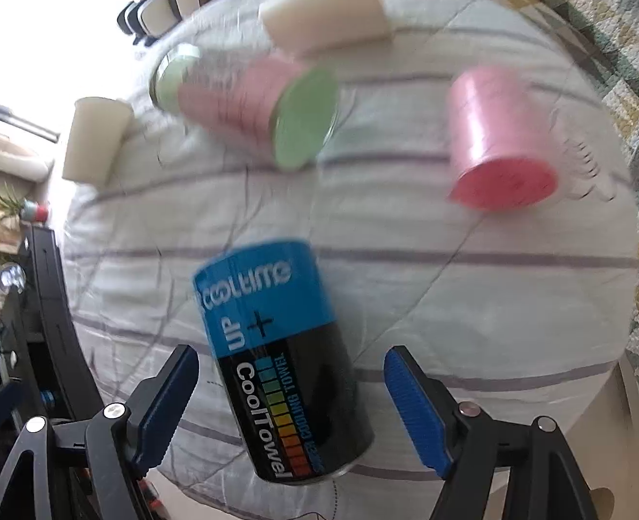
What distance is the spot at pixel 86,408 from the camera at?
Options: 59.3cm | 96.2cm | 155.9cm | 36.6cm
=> 96.2cm
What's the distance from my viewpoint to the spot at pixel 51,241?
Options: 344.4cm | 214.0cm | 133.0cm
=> 133.0cm
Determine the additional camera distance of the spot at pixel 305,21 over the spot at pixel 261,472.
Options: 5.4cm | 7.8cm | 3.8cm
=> 5.4cm
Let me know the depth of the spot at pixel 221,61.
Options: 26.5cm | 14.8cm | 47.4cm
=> 14.8cm
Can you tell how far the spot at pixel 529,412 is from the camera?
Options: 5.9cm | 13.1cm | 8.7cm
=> 13.1cm
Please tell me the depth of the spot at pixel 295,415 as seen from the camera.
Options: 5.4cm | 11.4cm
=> 11.4cm
